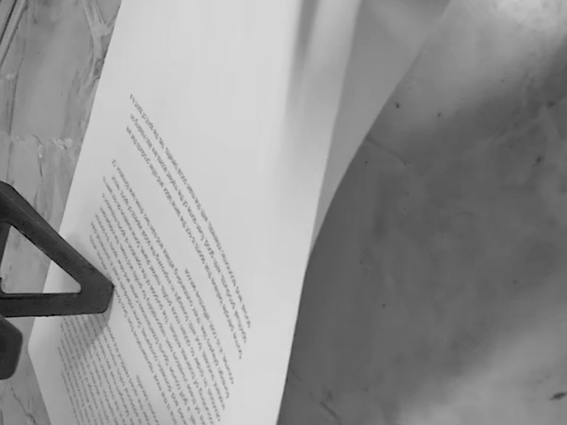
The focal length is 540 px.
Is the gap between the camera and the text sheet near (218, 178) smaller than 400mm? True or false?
true
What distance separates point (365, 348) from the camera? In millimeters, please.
146
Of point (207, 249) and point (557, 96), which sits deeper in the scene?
point (207, 249)
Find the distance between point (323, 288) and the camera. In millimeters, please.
159
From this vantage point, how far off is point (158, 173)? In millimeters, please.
235
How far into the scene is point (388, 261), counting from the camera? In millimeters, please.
142
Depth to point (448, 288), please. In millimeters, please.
128
